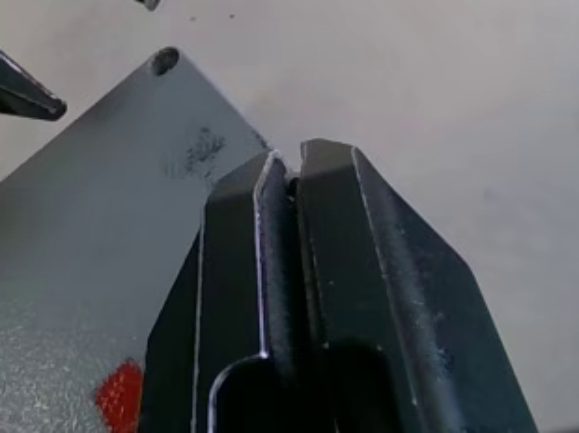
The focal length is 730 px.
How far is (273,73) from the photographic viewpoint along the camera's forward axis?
213 mm

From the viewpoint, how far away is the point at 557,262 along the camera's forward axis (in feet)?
0.52

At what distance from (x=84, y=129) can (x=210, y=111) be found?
1.05 inches

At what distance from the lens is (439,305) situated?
67 millimetres

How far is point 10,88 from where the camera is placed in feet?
0.45

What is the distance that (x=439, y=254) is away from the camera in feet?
0.24

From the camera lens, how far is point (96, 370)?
4.73 inches

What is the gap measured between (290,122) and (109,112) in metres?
0.07

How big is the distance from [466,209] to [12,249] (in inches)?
3.97

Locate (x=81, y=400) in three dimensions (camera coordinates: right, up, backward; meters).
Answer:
(-0.034, -0.030, -0.119)

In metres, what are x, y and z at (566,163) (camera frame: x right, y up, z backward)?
(0.064, 0.013, -0.171)

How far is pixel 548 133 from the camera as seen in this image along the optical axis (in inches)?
6.94

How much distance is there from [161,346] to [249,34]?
0.17m

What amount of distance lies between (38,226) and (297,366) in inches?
3.39

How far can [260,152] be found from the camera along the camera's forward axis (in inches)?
4.92

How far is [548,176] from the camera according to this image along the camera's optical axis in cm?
17.0

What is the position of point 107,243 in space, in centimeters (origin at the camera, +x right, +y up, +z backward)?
(-3.3, -0.5, -13.0)
